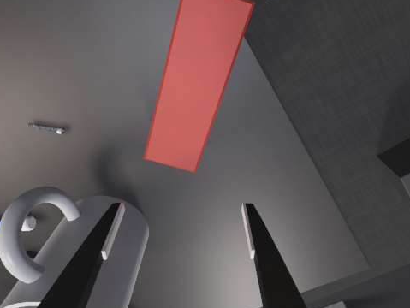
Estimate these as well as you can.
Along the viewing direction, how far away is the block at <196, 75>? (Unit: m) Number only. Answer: 0.128
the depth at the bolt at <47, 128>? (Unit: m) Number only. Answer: 0.176
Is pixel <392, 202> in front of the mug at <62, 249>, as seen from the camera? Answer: no
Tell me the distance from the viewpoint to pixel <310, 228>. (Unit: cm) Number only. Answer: 21.4
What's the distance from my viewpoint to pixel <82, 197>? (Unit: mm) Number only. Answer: 206
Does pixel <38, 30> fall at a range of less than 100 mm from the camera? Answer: no
